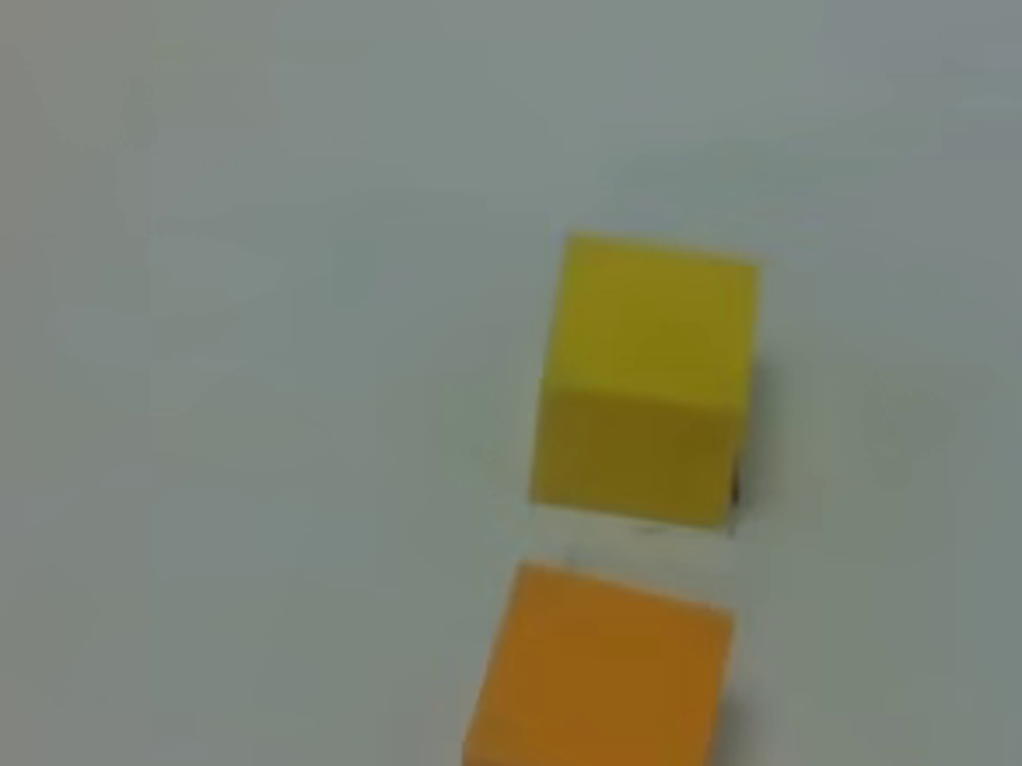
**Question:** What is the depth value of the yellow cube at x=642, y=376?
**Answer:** About 16.2 in.

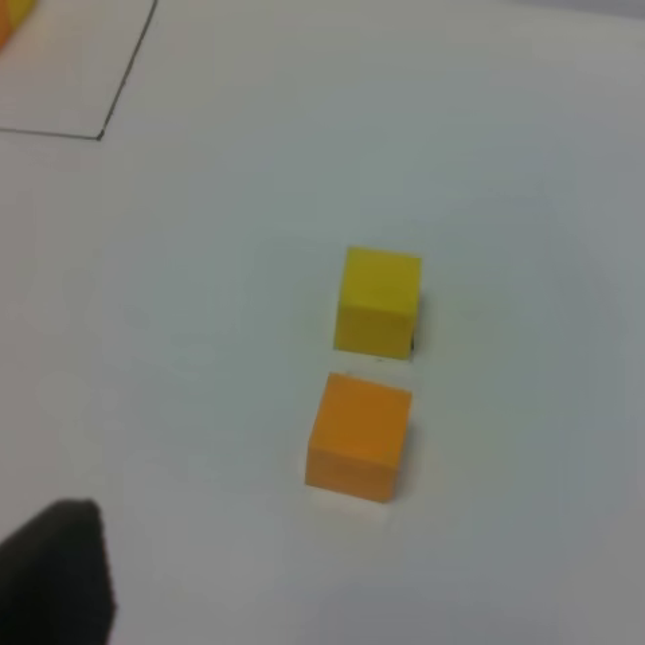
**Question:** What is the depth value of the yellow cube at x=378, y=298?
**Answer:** About 16.2 in.

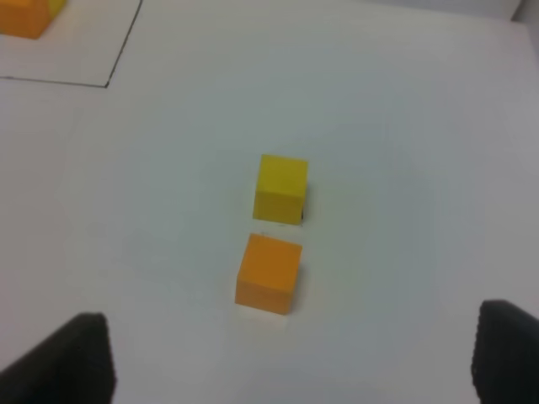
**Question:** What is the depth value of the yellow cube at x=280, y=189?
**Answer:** About 16.1 in.

